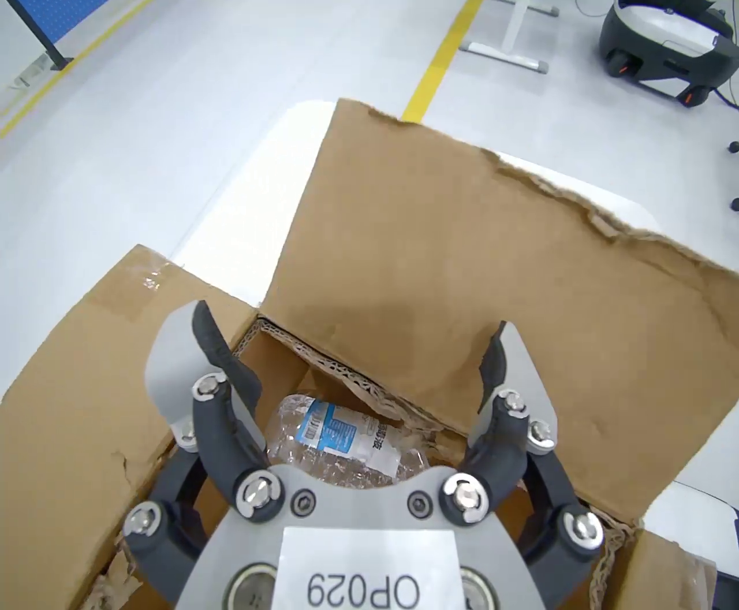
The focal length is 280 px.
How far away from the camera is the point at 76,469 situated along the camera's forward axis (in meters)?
0.134

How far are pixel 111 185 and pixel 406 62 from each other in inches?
65.30

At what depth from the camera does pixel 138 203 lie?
1194 mm

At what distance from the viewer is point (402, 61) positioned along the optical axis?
147.3cm

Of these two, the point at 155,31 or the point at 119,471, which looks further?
the point at 155,31

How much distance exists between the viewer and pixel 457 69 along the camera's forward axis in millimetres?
1443

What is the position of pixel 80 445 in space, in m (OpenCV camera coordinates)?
(-0.152, 0.072, 0.139)

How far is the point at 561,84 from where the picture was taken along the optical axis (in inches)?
54.50

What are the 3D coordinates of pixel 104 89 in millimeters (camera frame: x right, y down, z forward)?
(-1540, -1353, 1506)

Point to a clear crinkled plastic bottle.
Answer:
[347, 445]

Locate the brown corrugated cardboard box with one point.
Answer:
[462,260]

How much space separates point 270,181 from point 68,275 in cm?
128.2

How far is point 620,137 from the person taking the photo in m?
1.225

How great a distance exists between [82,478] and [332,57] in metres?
2.049

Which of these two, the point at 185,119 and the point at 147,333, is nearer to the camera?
the point at 147,333

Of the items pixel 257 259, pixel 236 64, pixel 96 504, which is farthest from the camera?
pixel 236 64

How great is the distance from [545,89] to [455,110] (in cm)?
55.6

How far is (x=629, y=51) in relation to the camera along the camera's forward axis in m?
1.274

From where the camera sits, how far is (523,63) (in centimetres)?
143.0
